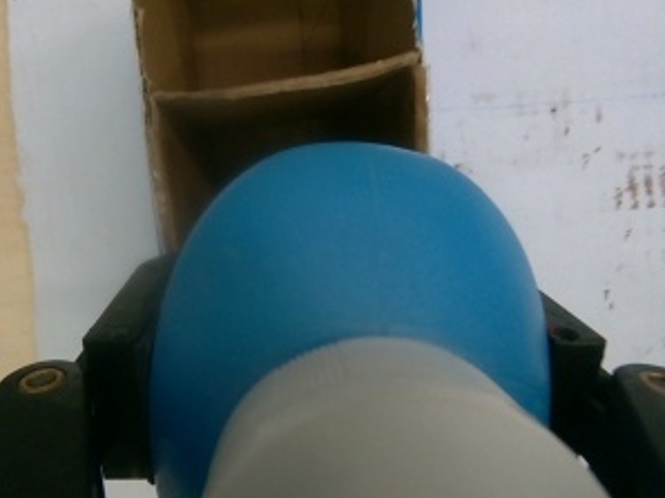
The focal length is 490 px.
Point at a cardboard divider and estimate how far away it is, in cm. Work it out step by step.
Pixel: (291, 85)
Edge pixels: (147, 120), (422, 90)
Apparent size = √((422 − 147)² + (120 − 90)²) = 277 px
Real size ≈ 9.9 cm
Depth = focal length × real size ÷ apparent size = 490 × 9.9 ÷ 277 = 17.5 cm
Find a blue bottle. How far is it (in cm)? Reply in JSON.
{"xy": [347, 278], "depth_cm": 7.0}
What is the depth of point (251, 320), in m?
0.070
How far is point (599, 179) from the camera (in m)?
0.340
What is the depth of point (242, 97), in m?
0.175
